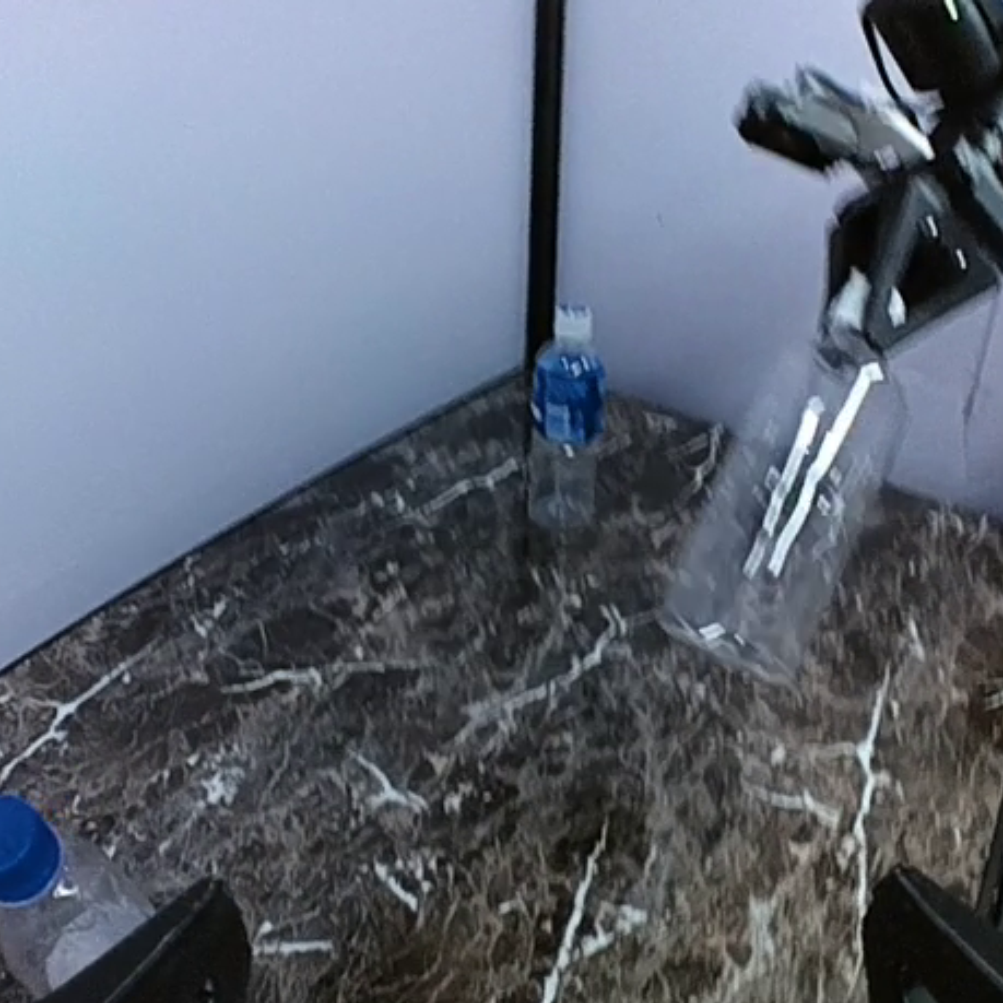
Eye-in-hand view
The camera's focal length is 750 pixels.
The bottle @ (571, 381) or the blue cap @ (7, 846): which one is farther away from the camera?
Answer:
the bottle
I need the width of the bottle @ (571, 381). Measure in cm.
Answer:
approximately 6.4 cm
Roughly how far is the white cap @ (571, 317) from the bottle @ (571, 381) in the actual scene? Measure in cm.
Answer:
approximately 5.4 cm
distance camera the white cap @ (571, 317)
Measure in cm.
Answer:
approximately 61.6 cm
